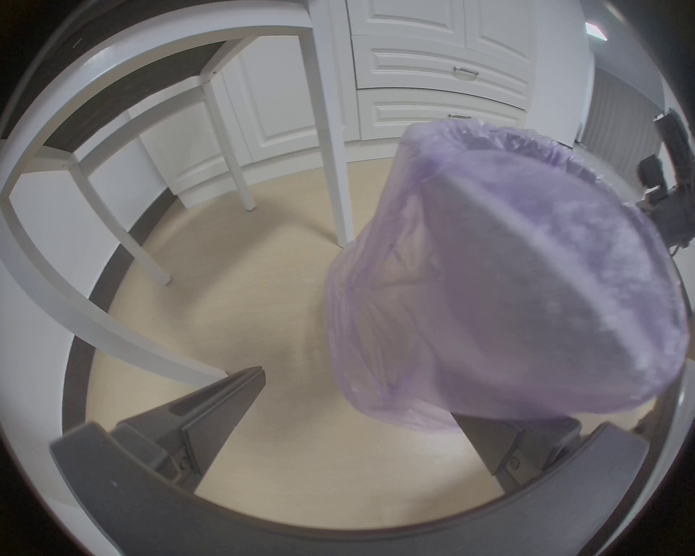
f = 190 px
(1) How far into the scene is the spot at [367, 160], counting from the camera?
Solution: 26.0 inches.
(2) which one closer to camera, the spot at [318, 287] or the spot at [249, 147]?
Solution: The spot at [318, 287].
(3) Are the camera and the spot at [294, 374] separated by more than 15 inches?
Solution: No.
(4) How far away does the spot at [332, 127] sit from the point where this was shot?
Solution: 7.8 inches.
(5) From the camera, how far is the spot at [224, 247]?
Solution: 17.2 inches.
